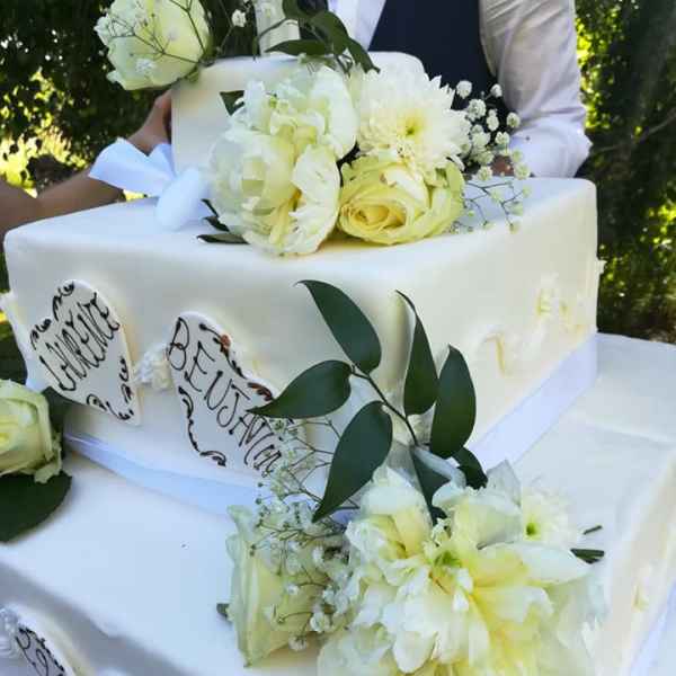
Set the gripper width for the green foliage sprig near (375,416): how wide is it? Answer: 119 millimetres
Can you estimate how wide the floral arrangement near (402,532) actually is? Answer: 211 millimetres
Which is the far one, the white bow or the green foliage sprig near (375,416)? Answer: The white bow
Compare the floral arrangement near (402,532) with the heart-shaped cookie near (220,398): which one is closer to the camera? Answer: The floral arrangement
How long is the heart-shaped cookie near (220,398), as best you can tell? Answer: 110 millimetres
